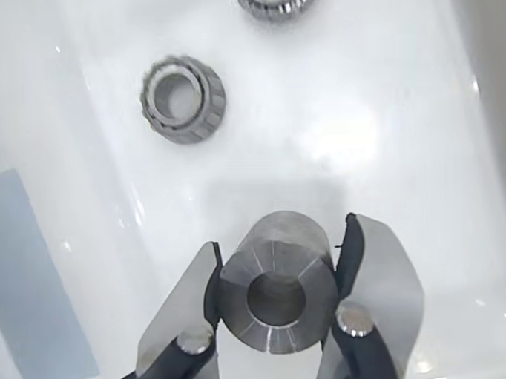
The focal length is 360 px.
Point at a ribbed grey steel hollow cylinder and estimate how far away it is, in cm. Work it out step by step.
Location: (278, 285)
Edges: (219, 292), (333, 274)
Size in pixels = √((333 − 219)² + (292 − 274)²) = 115 px
Real size ≈ 3.6 cm
Distance from the camera = focal length × real size ÷ size in pixels = 360 × 3.6 ÷ 115 = 11.3 cm
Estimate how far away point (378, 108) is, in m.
0.15
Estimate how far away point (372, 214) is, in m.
0.16
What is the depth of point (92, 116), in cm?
17.9
